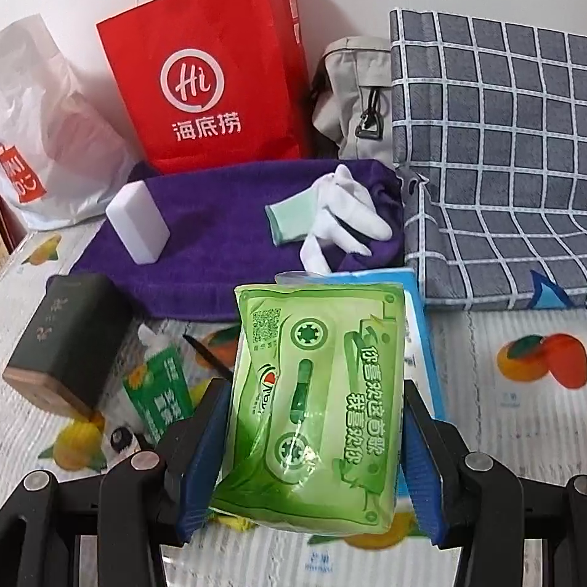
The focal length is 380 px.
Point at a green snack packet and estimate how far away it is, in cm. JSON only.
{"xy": [312, 441], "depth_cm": 9.5}
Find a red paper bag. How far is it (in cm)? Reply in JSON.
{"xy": [210, 68], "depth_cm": 37.4}
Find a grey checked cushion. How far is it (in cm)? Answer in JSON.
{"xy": [504, 118], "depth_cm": 32.1}
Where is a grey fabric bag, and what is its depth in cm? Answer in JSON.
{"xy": [353, 82], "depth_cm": 39.1}
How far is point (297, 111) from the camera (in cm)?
42.6
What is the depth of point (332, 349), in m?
0.106
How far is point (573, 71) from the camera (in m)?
0.291
